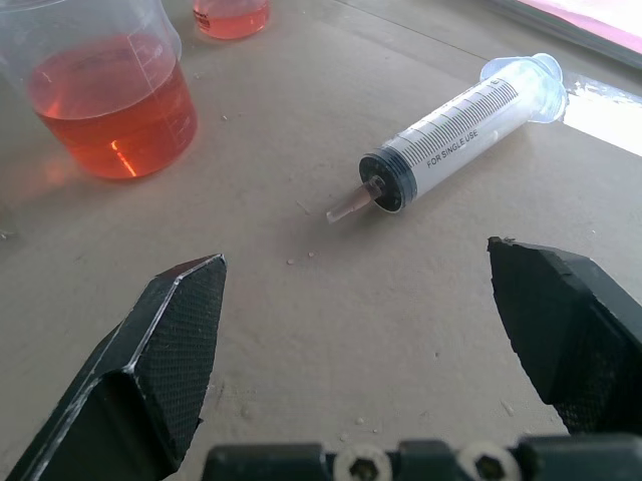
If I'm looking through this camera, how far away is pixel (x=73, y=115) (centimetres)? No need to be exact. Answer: In this image, the depth of pixel (x=73, y=115) is roughly 20 centimetres.
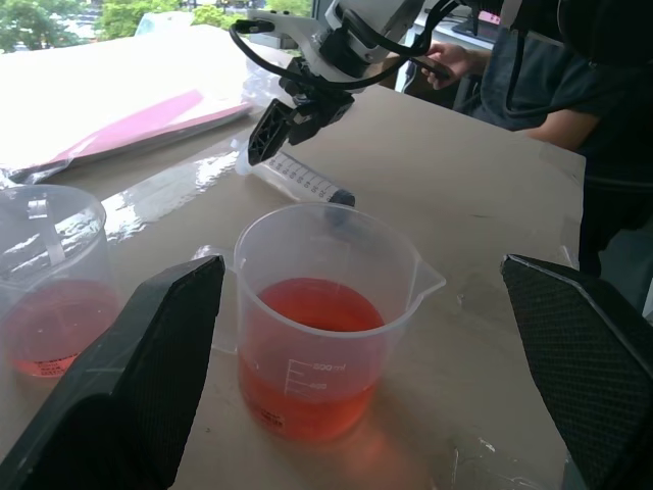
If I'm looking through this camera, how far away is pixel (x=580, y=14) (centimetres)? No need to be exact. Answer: In this image, the depth of pixel (x=580, y=14) is roughly 23 centimetres.
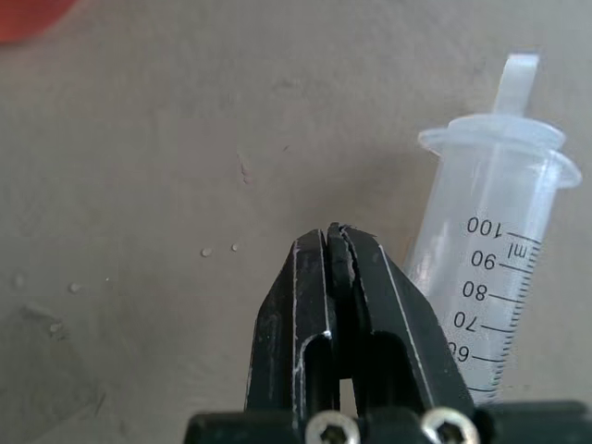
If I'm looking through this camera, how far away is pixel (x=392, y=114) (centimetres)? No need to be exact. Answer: In this image, the depth of pixel (x=392, y=114) is roughly 14 centimetres.
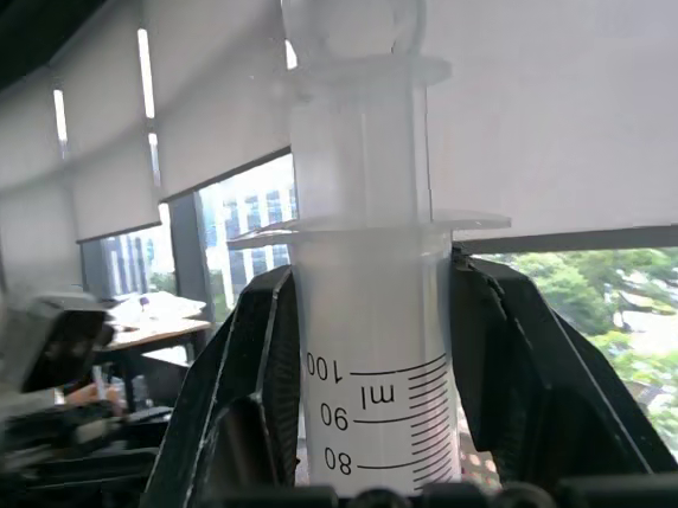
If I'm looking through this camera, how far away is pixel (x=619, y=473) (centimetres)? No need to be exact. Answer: In this image, the depth of pixel (x=619, y=473) is roughly 6 centimetres.
